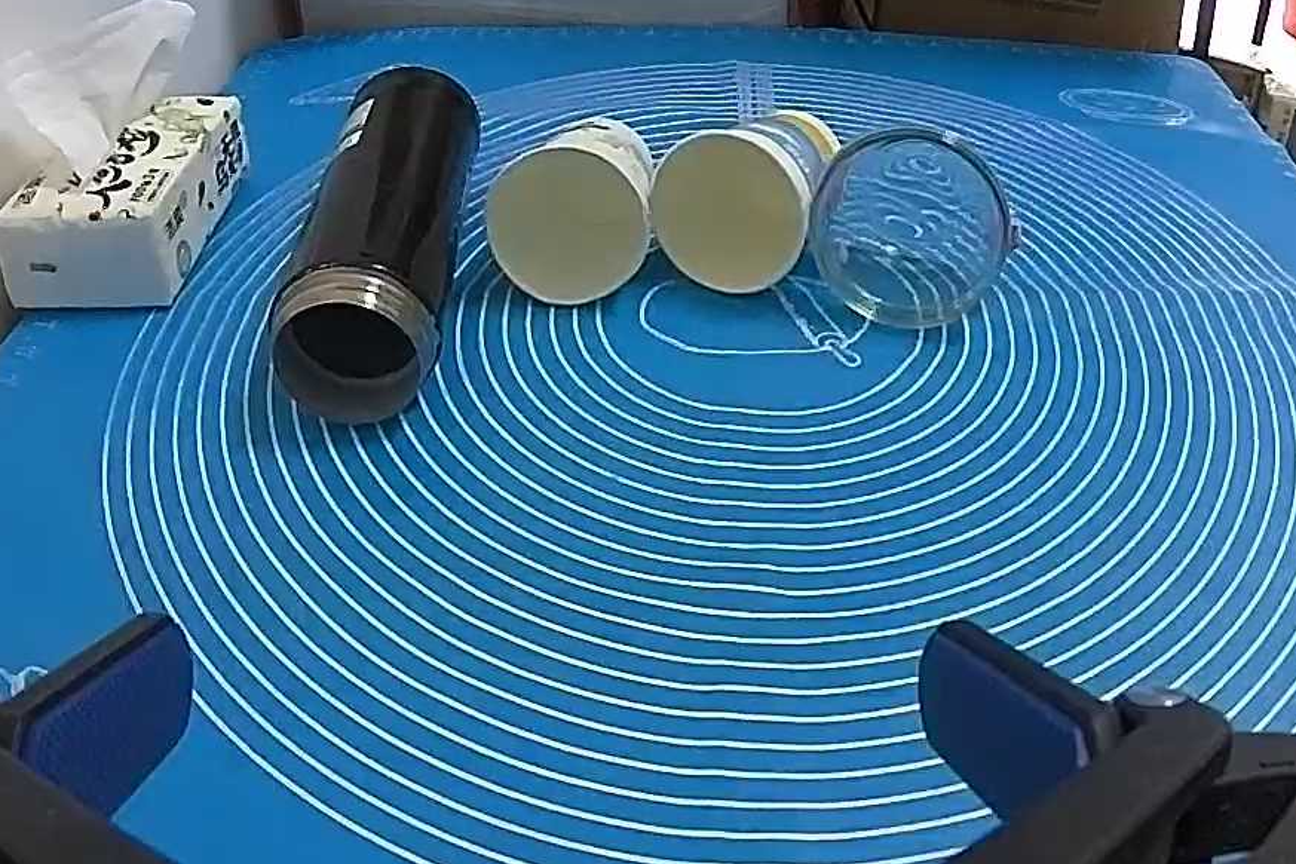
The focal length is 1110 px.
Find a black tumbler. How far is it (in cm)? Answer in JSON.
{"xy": [355, 315], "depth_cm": 40.2}
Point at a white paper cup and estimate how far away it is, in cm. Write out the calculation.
Position in the image: (561, 208)
Edge pixels: (536, 145), (620, 285)
Size in the image = sqrt((620 - 536)**2 + (285 - 145)**2) = 163 px
Physical size ~ 6.8 cm
Depth = focal length * physical size / size in the image = 1110 * 6.8 / 163 = 46.3 cm
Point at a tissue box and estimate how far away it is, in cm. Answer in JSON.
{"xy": [116, 235], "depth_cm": 47.1}
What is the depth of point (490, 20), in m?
0.767
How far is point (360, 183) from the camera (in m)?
0.444
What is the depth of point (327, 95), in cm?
68.6
